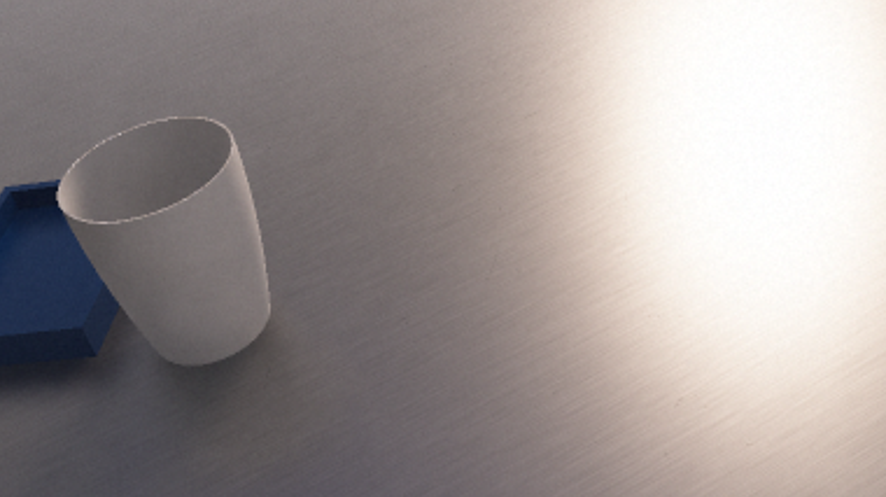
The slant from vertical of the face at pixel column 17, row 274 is 90°.
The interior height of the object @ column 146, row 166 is 3.1 inches.
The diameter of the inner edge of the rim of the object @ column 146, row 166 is 2.8 inches.
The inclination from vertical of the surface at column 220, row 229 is 4°.
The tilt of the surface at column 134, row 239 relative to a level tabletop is 88°.
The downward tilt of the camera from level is 37°.
